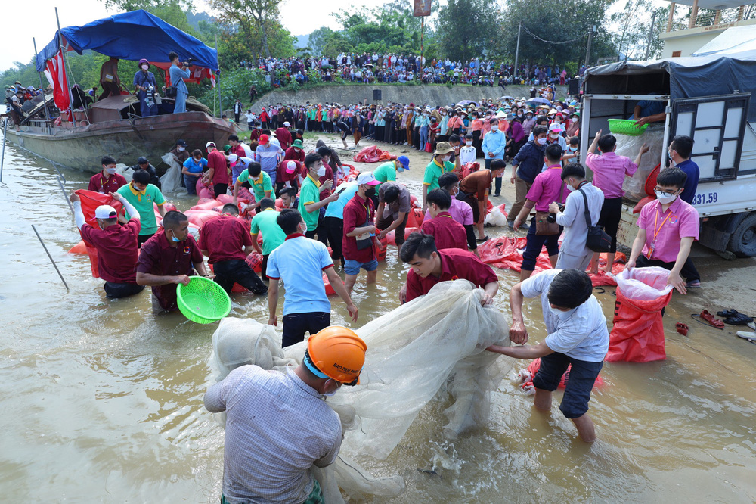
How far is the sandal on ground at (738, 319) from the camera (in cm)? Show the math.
Opposite edges: (723, 319), (753, 320)
True size ≈ 30.2 cm
Apparent size = √((753 − 723)² + (320 − 319)²) = 30 px
Focal length ≈ 470 px
Distance from the camera = focal length × true size / apparent size = 470 × 30.2 / 30 = 473.1 cm
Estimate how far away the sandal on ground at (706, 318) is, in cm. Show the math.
Opposite edges: (692, 313), (722, 329)
True size ≈ 34.7 cm
Apparent size = √((722 − 692)² + (329 − 313)²) = 34 px
Distance from the camera = focal length × true size / apparent size = 470 × 34.7 / 34 = 479.7 cm
